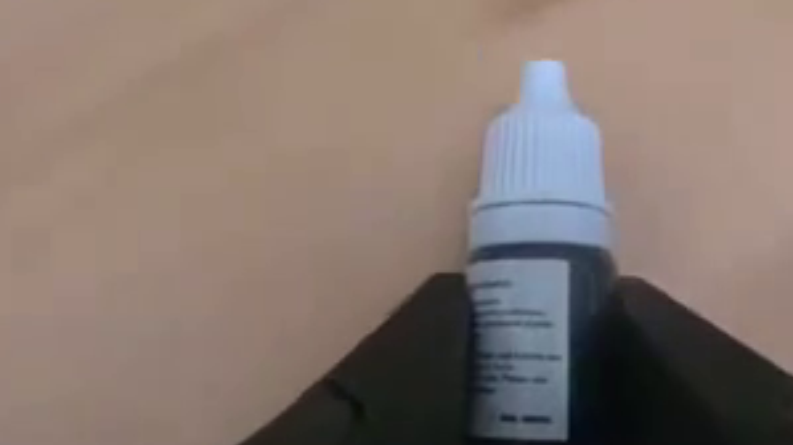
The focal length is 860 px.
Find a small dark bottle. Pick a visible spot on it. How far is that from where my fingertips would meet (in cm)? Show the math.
Where the fingertips would meet: at (554, 306), depth: about 10.9 cm
Small dark bottle: at (539, 263), depth: about 9.2 cm
Ahead = object depth - fingertip depth = 9.2 - 10.9 = -1.7 cm
Right of the fingertips: about -0.3 cm
Down from the fingertips: about -0.7 cm
Total distance = sqrt(ahead^2 + right^2 + down^2) = sqrt((-1.7)^2 + (-0.3)^2 + (-0.7)^2) = 1.9 cm
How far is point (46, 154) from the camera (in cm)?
10.8
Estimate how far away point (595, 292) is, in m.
0.092
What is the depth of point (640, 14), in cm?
12.2
